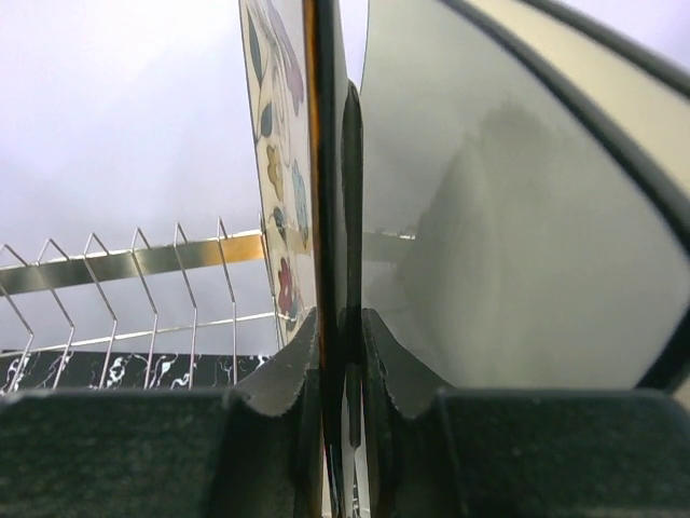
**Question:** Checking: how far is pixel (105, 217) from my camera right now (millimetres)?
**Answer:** Somewhere near 483 millimetres.

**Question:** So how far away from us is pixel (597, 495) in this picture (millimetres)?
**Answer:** I'd say 29 millimetres.

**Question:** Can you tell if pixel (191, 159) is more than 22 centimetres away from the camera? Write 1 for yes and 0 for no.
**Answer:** 1

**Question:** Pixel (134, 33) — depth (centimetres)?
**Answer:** It's roughly 35 centimetres from the lens.

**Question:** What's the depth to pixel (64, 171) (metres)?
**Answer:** Estimated at 0.44 metres.

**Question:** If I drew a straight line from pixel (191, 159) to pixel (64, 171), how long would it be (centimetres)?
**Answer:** Close to 14 centimetres.

